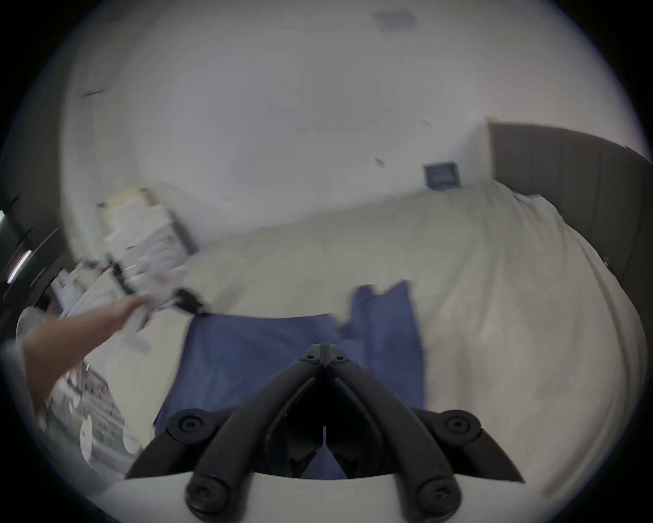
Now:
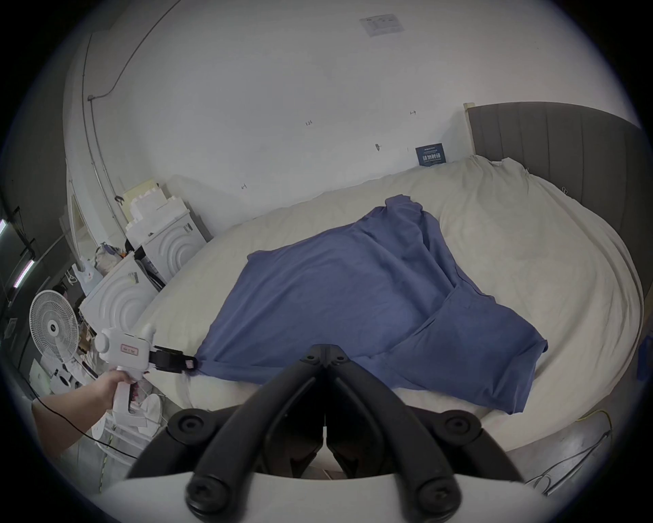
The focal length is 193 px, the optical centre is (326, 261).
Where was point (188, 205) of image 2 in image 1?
[172, 214]
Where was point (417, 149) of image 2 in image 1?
[426, 167]
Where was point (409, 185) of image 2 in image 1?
[413, 219]
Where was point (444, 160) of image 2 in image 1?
[457, 184]
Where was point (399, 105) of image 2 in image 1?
[408, 113]
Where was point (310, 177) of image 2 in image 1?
[298, 195]
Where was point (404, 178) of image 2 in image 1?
[408, 206]
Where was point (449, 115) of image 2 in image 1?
[467, 130]
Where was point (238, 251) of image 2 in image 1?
[208, 285]
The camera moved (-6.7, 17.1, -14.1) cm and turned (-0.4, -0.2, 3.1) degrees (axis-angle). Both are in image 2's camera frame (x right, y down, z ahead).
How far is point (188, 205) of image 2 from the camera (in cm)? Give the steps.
Same point in image 1: (172, 214)
Lens distortion: too large to triangulate
Estimated depth ~ 147.6 cm
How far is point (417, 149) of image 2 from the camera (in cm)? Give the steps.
Same point in image 1: (426, 167)
Lens distortion: too large to triangulate
Estimated depth ~ 94.0 cm
